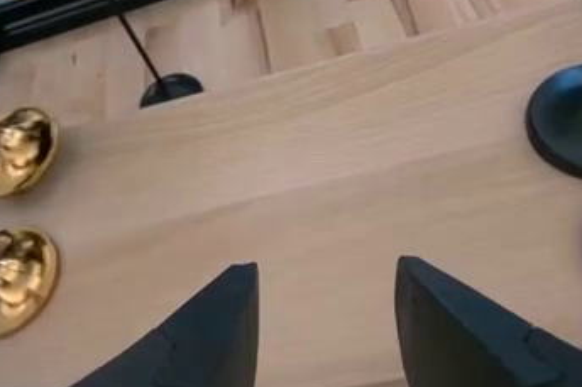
**Tapping the brass holder at column 7, row 271 on its left edge sends it which way, toward the centre or away from the centre of the image?**
toward the centre

**If you covered the half of the photo that doesn't show the part of the brass holder at column 7, row 271, which half would stay visible, right or left?**
left

